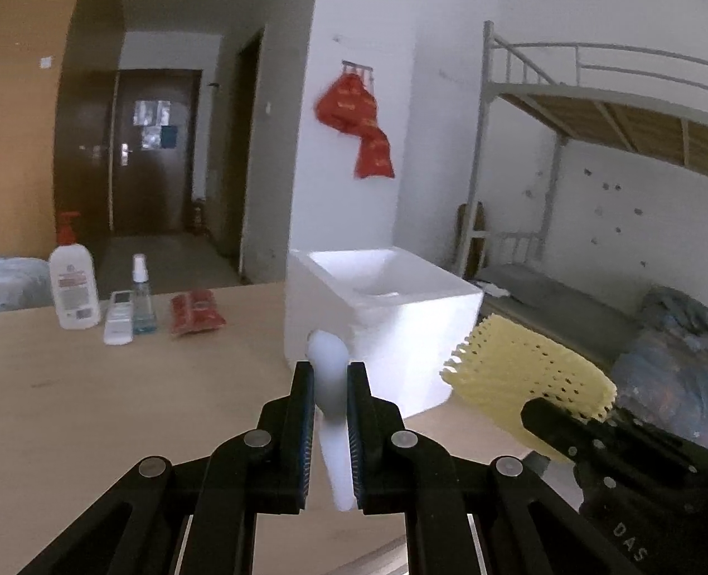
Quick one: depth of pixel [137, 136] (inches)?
From the lens, pixel [137, 136] is about 120.3 inches away.
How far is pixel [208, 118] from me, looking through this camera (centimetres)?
Looking through the camera, pixel [208, 118] is about 344.0 centimetres away.
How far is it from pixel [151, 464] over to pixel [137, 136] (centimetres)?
The 3D distance between pixel [151, 464] and pixel [137, 136] comes to 421.8 centimetres.
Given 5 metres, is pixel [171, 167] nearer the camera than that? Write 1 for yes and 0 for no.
1
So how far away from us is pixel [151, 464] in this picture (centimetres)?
Looking through the camera, pixel [151, 464] is about 6.4 centimetres away.
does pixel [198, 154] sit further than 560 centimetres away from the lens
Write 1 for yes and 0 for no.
0
